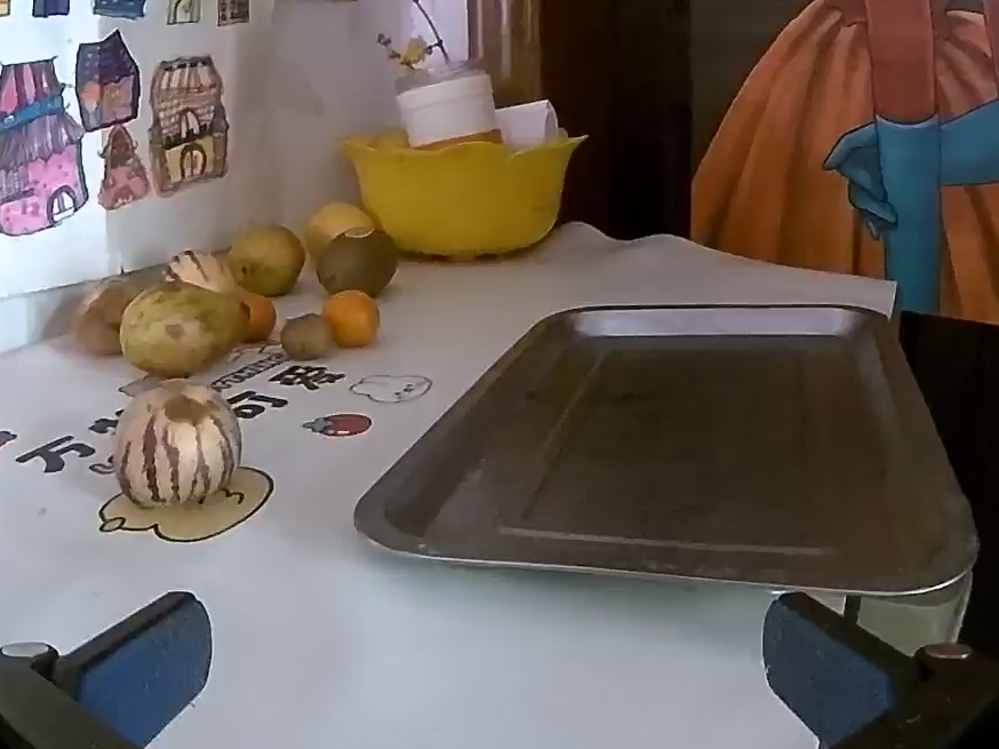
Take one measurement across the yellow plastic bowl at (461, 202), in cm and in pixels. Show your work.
True size ~ 16.9 cm
Opposite edges: (361, 193), (561, 197)
Size in the image = sqrt((561 - 361)**2 + (197 - 193)**2) = 200 px
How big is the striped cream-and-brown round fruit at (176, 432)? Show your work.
True size ~ 4.6 cm
Opposite edges: (170, 384), (185, 504)
Size in the image = sqrt((185 - 170)**2 + (504 - 384)**2) = 121 px
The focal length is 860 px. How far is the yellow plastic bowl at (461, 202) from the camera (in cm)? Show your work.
Distance from the camera = focal length * true size / size in the image = 860 * 16.9 / 200 = 72.7 cm
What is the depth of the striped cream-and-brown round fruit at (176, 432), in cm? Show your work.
Distance from the camera = focal length * true size / size in the image = 860 * 4.6 / 121 = 32.7 cm
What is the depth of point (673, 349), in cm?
48.1
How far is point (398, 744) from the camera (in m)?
0.200
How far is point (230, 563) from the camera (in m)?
0.279
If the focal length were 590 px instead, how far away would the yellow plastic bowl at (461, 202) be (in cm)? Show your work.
Distance from the camera = focal length * true size / size in the image = 590 * 16.9 / 200 = 49.9 cm
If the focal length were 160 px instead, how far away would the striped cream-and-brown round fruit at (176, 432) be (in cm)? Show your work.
Distance from the camera = focal length * true size / size in the image = 160 * 4.6 / 121 = 6.1 cm
